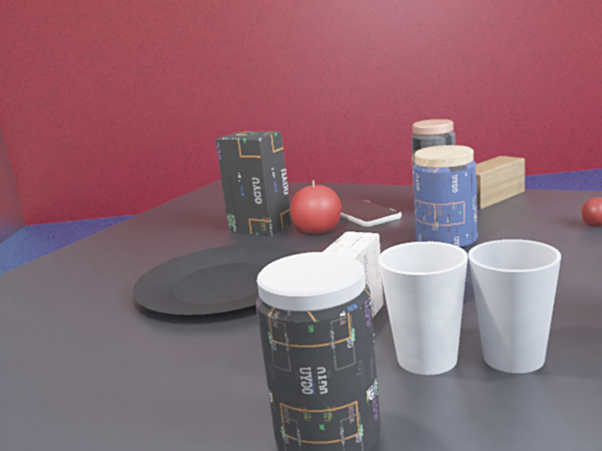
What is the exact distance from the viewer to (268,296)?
43.6cm

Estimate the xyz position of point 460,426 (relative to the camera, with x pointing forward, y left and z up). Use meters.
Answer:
(0.496, -0.129, -0.163)

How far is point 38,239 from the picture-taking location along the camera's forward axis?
389.7cm

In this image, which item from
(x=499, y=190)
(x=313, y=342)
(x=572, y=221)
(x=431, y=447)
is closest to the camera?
(x=313, y=342)

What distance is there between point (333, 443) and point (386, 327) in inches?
9.08

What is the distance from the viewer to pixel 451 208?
83.9cm

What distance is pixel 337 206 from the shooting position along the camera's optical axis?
3.184ft

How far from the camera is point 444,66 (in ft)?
12.773

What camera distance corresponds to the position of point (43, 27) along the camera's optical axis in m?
3.840

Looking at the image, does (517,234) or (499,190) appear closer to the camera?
(517,234)

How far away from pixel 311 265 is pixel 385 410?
15.5 cm

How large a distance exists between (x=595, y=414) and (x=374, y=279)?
10.54 inches

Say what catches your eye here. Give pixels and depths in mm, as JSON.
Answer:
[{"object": "plate", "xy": [208, 279], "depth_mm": 845}, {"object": "jar", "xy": [445, 195], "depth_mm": 835}]

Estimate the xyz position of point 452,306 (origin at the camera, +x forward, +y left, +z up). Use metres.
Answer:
(0.548, -0.136, -0.073)

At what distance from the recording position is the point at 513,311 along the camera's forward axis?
533mm

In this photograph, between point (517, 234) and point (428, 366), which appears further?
point (517, 234)

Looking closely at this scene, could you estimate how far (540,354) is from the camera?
0.556 metres

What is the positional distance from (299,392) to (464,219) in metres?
0.481
